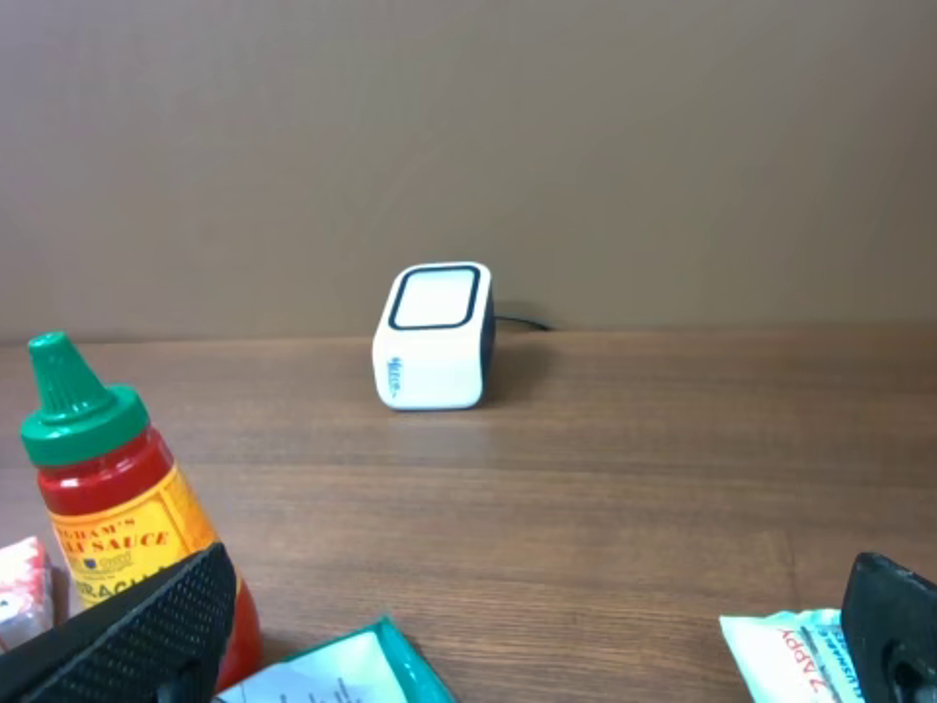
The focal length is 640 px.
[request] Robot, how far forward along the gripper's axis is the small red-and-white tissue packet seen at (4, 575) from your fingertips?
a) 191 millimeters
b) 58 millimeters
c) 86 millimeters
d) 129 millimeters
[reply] a)
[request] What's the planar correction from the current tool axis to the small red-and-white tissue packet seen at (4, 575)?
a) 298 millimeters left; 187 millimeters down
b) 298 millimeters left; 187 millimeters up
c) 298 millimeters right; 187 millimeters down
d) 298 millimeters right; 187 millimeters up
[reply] a)
